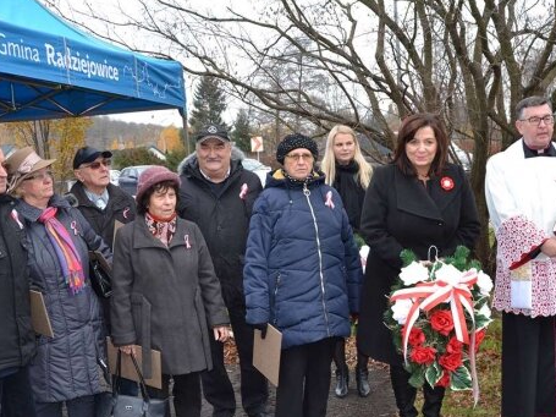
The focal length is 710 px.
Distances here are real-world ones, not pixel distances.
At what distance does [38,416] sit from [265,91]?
165 inches

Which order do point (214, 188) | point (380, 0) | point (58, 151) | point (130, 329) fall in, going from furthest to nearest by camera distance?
point (58, 151) > point (380, 0) > point (214, 188) > point (130, 329)

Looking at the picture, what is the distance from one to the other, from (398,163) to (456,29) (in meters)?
2.37

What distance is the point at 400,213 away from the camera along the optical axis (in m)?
3.99

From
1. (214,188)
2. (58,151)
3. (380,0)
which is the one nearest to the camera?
(214,188)

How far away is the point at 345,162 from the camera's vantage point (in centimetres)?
528

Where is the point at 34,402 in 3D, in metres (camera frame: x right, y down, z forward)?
(-1.26, 1.01, 3.78)

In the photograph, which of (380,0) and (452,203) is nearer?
(452,203)

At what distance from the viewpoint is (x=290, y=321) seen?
406 centimetres

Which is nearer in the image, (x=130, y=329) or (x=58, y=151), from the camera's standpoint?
(x=130, y=329)

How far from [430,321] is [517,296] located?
2.34 ft

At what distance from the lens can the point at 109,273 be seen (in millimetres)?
4098

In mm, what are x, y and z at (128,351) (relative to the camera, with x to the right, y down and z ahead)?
(-802, 775, 3906)

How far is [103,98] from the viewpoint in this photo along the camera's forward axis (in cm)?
627

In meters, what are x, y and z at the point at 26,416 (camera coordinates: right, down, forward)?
(-1.24, 1.03, 3.59)

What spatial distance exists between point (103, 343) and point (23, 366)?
2.16 feet

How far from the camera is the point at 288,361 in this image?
13.7ft

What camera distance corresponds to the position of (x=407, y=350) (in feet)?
12.6

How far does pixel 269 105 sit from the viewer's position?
732 centimetres

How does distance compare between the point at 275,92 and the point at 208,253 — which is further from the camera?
the point at 275,92

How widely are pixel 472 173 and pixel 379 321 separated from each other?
3.37 meters

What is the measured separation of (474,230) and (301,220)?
3.37ft

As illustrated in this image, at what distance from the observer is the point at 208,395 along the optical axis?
4.80 m
